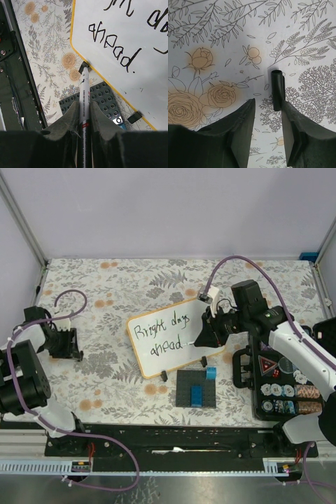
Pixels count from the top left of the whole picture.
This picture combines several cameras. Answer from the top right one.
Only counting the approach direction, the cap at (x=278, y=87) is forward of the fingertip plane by 1.2 cm.
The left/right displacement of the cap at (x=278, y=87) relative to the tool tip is 1.1 cm right.
